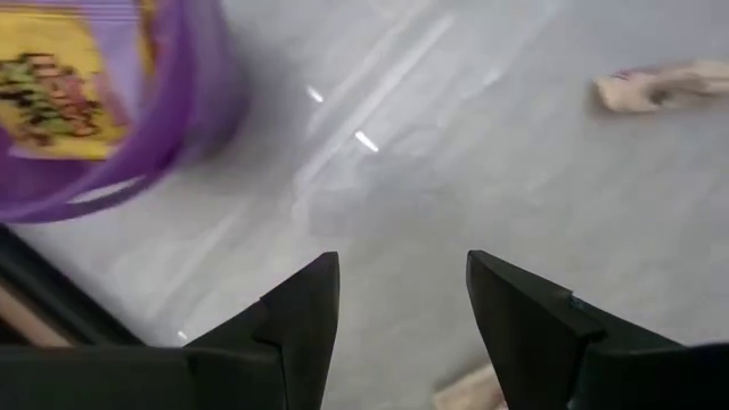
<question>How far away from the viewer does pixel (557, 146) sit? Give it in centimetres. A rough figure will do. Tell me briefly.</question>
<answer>Pixel (557, 146) is at a depth of 23 centimetres.</answer>
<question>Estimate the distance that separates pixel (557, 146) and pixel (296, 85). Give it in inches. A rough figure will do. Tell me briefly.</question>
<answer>The direct distance between pixel (557, 146) and pixel (296, 85) works out to 7 inches.</answer>
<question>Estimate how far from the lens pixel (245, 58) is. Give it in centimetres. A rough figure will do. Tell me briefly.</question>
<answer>Pixel (245, 58) is at a depth of 23 centimetres.</answer>
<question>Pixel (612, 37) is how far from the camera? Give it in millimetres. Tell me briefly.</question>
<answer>The camera sees pixel (612, 37) at a depth of 223 millimetres.</answer>
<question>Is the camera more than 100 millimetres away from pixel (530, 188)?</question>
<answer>yes</answer>
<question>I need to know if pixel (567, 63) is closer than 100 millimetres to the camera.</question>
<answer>no</answer>
